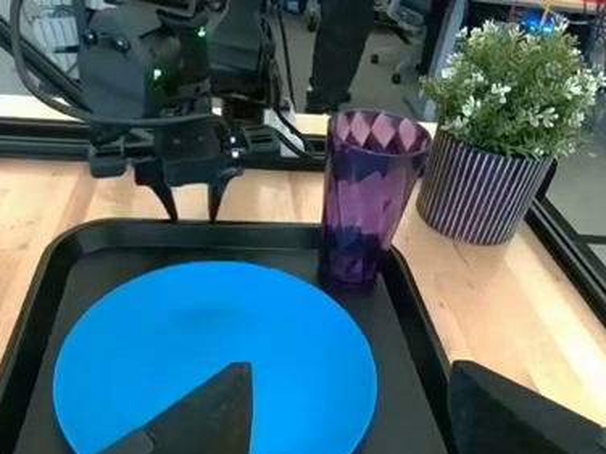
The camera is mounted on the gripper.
Operator: If I poke the plate seen at column 203, row 330 on its right side, will it slide toward the centre of the photo? Format: JSON
Robot: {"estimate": "no"}
Operator: Which side of centre would the plate seen at column 203, row 330 appear on in a copy of this photo wrongly mirrored left-to-right twice, right or left? Format: JSON
Robot: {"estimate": "left"}
